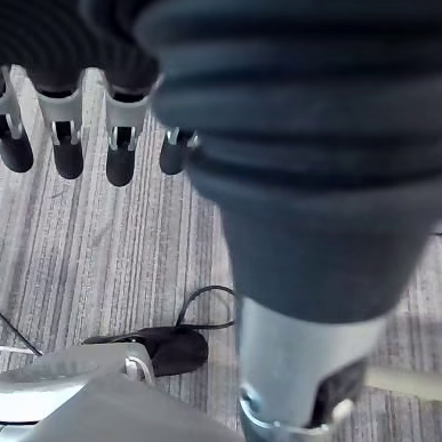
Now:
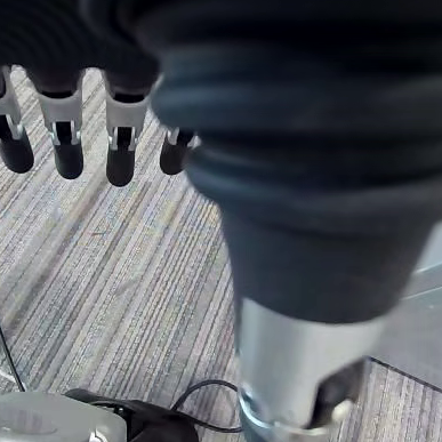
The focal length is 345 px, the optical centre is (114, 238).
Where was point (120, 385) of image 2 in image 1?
[126, 321]
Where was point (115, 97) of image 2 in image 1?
on the gripper
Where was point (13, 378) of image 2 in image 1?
[29, 350]
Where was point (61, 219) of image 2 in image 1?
[16, 193]
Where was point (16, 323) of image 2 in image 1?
[13, 303]
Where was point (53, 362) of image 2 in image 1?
[59, 324]
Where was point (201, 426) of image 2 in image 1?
[204, 329]
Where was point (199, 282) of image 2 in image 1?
[165, 208]
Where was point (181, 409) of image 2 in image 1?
[183, 322]
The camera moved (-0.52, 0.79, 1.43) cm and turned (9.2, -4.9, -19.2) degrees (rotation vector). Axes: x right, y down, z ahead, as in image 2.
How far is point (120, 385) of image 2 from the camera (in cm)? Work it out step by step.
In image 1: (126, 321)
Lens distortion: small
With the camera's turn undone = (126, 321) rotated by (-9.2, 4.9, 19.2) degrees = (117, 386)
Disparity in x = 117 - 120 = -3 px, too small to triangulate
Estimated depth ≈ 49.4 cm
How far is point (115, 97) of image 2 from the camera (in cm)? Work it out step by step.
In image 1: it moves with the camera, so can't triangulate
Estimated depth ≈ 14.8 cm
